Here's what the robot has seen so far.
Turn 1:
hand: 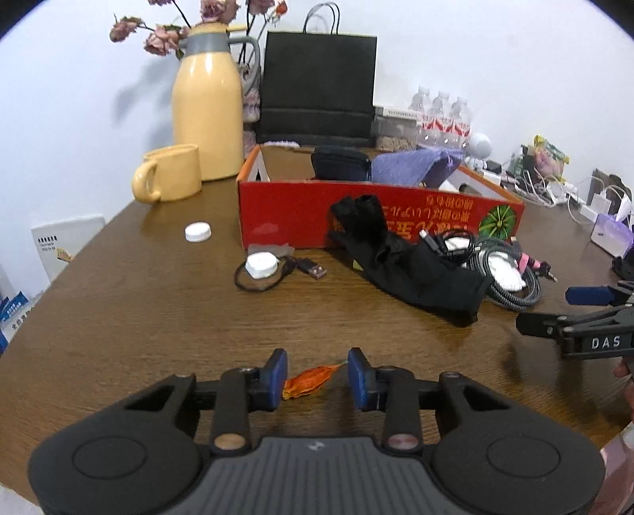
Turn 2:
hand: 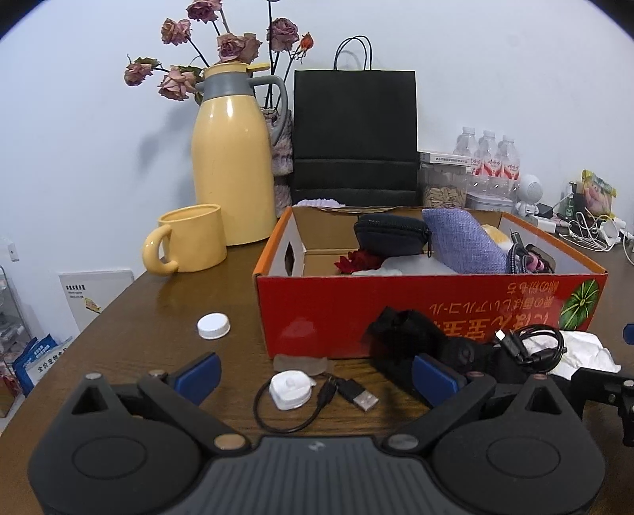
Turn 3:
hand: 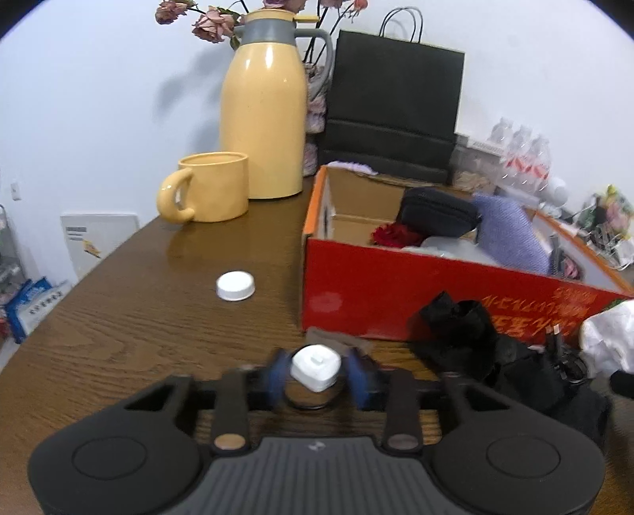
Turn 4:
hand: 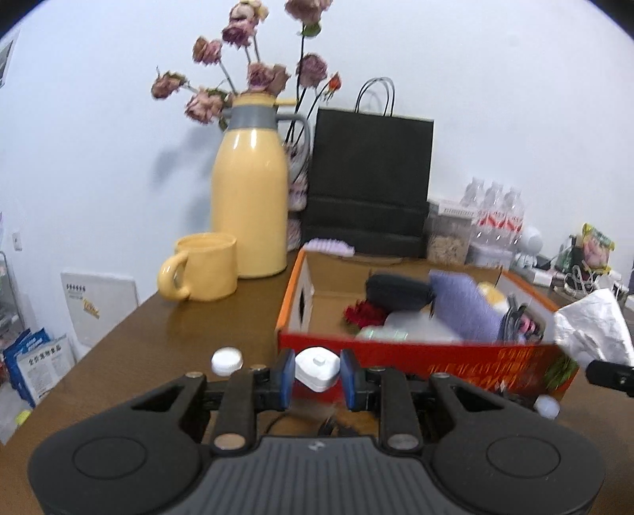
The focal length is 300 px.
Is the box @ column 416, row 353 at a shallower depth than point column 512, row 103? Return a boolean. true
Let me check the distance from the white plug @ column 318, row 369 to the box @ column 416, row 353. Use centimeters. about 10.1 cm
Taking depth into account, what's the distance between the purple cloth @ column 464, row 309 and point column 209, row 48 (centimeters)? about 63.5 cm
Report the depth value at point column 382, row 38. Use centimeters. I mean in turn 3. about 40.6 cm
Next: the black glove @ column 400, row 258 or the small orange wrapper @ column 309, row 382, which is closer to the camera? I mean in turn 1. the small orange wrapper
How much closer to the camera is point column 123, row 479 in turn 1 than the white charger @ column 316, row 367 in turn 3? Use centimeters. 10.4 cm
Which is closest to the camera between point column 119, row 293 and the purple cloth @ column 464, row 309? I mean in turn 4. the purple cloth @ column 464, row 309
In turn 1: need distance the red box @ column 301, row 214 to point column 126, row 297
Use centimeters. about 17.8 cm
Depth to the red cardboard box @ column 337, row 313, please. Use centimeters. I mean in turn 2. about 19.7 cm
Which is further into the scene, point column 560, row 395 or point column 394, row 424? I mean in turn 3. point column 560, row 395
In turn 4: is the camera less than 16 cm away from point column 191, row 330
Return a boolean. false
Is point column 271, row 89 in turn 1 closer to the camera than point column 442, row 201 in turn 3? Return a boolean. false
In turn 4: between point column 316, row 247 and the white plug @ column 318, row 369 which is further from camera point column 316, row 247
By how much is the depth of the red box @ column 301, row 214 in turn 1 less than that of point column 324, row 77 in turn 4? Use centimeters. 18.4 cm
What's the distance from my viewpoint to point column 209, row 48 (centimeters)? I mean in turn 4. about 41.6 cm
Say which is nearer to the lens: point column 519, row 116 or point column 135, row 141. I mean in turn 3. point column 519, row 116
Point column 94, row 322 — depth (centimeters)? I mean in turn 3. about 18.5 cm
